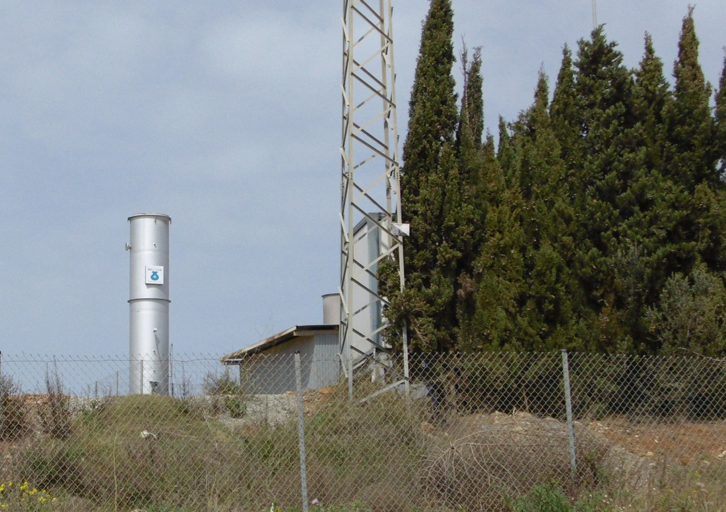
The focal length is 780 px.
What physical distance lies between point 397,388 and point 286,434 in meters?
2.08

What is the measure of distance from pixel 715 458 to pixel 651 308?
3.28 meters

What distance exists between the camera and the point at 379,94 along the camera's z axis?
12.0m

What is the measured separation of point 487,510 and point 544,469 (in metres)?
0.70

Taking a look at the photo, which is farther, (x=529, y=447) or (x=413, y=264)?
(x=413, y=264)

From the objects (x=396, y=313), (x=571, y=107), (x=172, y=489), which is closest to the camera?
(x=172, y=489)

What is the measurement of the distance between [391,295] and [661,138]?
4713mm

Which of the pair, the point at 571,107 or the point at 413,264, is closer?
the point at 413,264

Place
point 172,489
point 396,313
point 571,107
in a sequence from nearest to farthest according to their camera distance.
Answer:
point 172,489, point 396,313, point 571,107

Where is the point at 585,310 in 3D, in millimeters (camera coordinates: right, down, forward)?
(3281, 804, 11570)

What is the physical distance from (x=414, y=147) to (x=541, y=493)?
22.0ft

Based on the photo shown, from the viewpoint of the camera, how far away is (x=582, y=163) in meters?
12.3

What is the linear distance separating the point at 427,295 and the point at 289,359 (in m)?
5.50

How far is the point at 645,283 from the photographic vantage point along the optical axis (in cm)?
1109

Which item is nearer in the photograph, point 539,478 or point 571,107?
point 539,478

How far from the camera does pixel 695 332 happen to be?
10.4 metres

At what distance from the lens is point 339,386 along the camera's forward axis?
7.91 meters

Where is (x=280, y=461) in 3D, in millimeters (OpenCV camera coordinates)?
(-759, 1885, 7180)

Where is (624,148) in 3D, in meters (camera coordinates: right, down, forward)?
(4.01, -1.64, 11.99)

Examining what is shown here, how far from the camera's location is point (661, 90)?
11984 millimetres

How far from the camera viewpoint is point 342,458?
7336 mm

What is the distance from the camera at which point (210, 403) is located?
7633 mm

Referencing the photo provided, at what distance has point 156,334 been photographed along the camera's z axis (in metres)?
12.2
